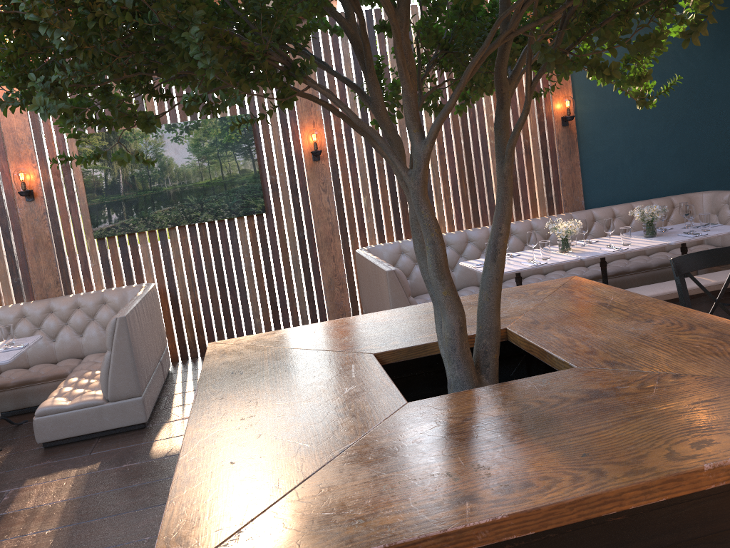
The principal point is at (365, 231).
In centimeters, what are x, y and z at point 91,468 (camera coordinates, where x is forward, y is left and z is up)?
(407, 176, -153)

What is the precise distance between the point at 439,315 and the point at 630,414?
28.5 inches

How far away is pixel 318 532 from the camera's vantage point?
120 cm

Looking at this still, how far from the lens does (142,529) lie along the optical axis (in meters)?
3.23

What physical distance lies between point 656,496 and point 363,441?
2.19 feet

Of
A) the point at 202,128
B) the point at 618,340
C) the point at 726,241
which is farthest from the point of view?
the point at 726,241

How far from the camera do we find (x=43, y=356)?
19.0 ft

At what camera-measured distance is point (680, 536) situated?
4.70ft

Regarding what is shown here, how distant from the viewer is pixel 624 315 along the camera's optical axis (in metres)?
2.31

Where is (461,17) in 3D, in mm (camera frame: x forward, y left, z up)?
(2737, -419, 927)

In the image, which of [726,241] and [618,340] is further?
[726,241]

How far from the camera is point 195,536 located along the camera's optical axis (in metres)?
1.24

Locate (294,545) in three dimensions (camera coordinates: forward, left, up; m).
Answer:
(1.17, 0.13, -0.58)

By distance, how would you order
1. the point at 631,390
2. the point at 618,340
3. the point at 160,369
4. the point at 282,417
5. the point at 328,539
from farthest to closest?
the point at 160,369 → the point at 618,340 → the point at 282,417 → the point at 631,390 → the point at 328,539

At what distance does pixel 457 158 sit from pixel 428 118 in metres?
0.53

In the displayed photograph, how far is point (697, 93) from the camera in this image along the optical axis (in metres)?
7.19

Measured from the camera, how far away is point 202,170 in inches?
243

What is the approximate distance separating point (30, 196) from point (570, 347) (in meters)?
5.51

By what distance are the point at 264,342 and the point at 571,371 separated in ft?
4.32

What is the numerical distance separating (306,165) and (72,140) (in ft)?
7.33

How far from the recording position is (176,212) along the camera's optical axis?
6.16m

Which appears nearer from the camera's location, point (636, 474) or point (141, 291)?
point (636, 474)

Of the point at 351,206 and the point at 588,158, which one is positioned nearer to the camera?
the point at 351,206
